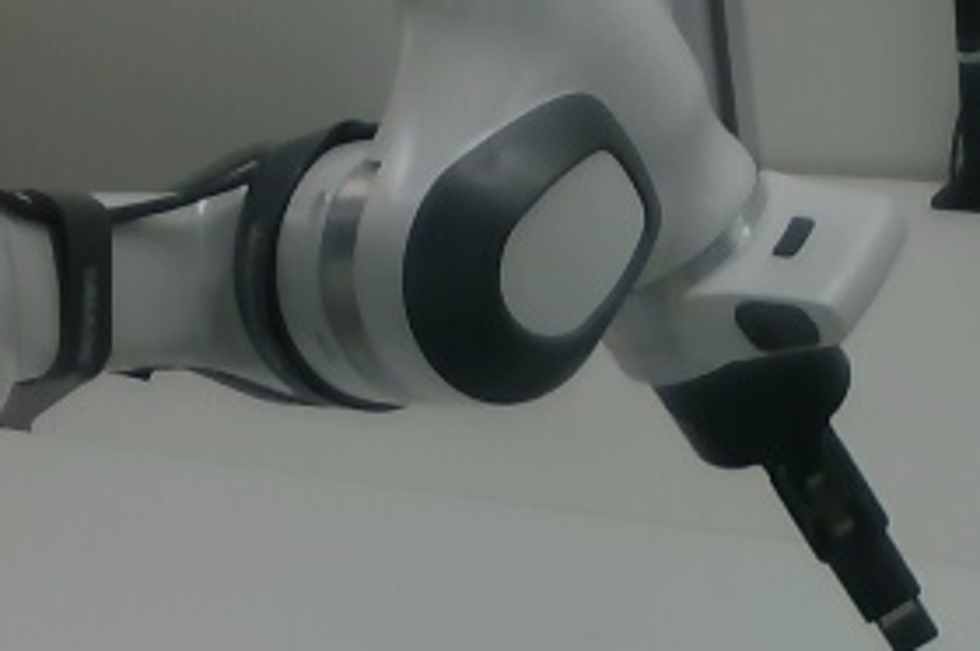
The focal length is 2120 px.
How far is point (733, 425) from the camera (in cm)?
84.6
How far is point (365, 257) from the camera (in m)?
0.716
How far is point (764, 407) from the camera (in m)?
0.840
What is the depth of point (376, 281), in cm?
71.3
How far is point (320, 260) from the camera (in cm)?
73.3
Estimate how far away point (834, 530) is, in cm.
84.7
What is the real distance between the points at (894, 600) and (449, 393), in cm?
23.3
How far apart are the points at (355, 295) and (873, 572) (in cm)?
25.3
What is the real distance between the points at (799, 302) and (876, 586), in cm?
15.4
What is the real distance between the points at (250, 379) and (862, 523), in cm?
24.5
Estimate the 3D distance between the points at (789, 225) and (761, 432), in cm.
8.8
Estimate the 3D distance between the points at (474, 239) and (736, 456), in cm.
18.9
